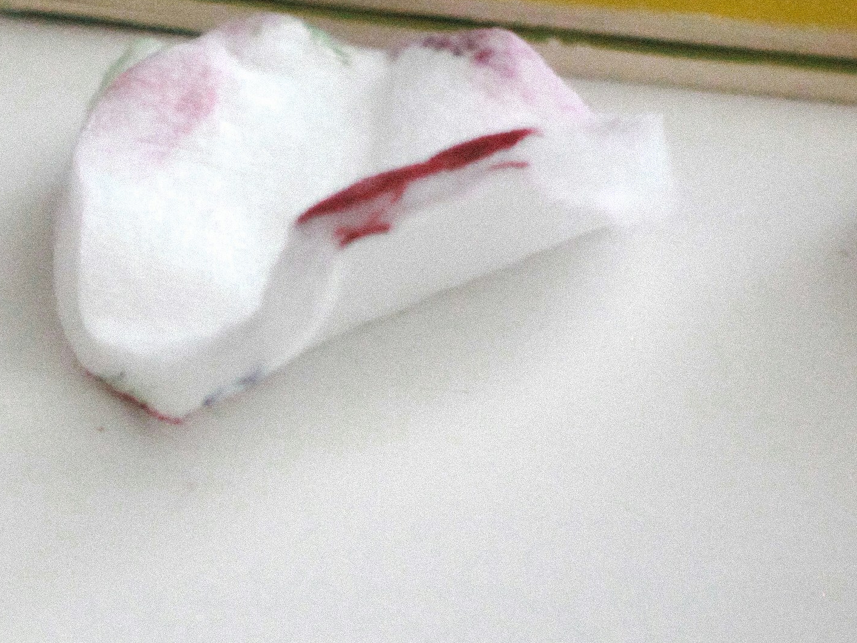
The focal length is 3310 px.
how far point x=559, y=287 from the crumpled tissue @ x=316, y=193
2.4cm
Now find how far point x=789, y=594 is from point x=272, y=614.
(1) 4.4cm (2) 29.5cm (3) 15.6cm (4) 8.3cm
(1) 4.4cm
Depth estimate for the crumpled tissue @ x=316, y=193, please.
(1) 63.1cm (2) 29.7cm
(2) 29.7cm
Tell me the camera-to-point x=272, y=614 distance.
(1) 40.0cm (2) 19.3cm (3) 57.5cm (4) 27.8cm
(4) 27.8cm
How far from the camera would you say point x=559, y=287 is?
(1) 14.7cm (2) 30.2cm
(2) 30.2cm
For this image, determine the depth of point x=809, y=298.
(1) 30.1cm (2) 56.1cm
(1) 30.1cm
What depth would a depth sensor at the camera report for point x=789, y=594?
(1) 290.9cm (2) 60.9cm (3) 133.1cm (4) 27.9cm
(4) 27.9cm
